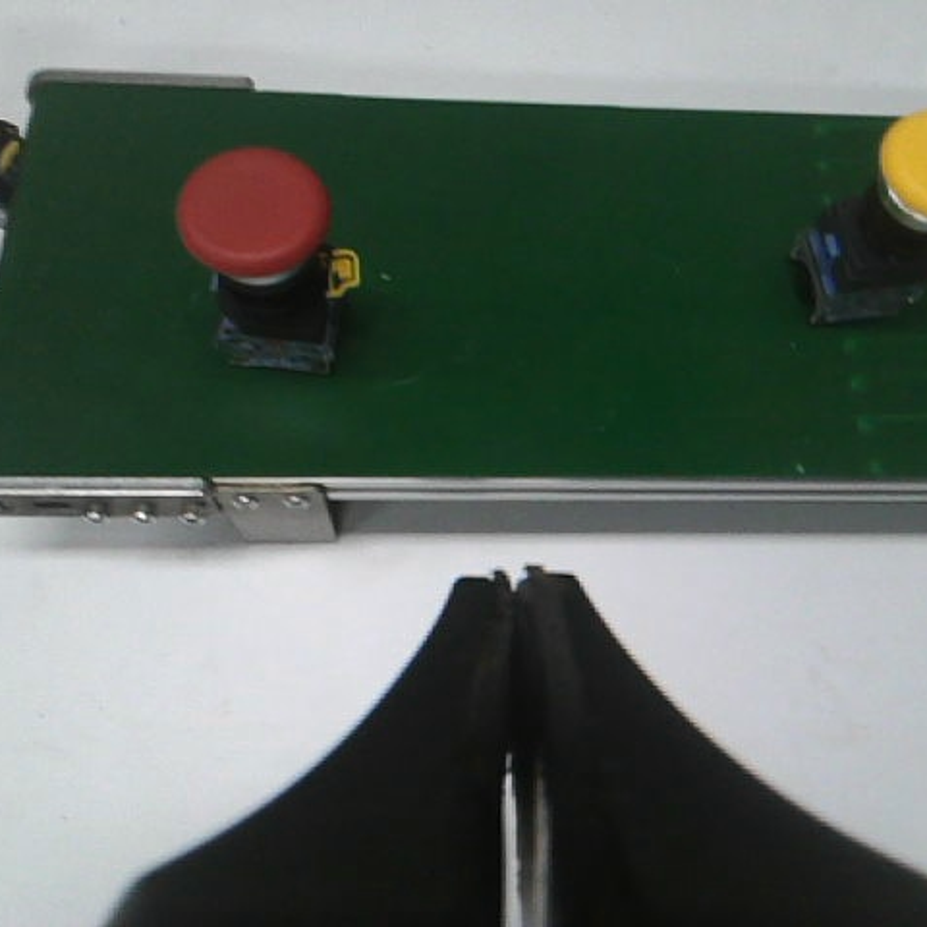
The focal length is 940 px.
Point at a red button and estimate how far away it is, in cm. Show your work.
Pixel: (252, 203)
Edge pixels: (176, 212), (329, 212)
Size in pixels = 329 - 176 = 153 px
Physical size: about 3.9 cm
Depth = focal length * physical size / size in pixels = 940 * 3.9 / 153 = 24.0 cm
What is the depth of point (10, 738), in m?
0.322
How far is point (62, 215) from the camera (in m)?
0.317
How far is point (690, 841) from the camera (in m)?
0.065
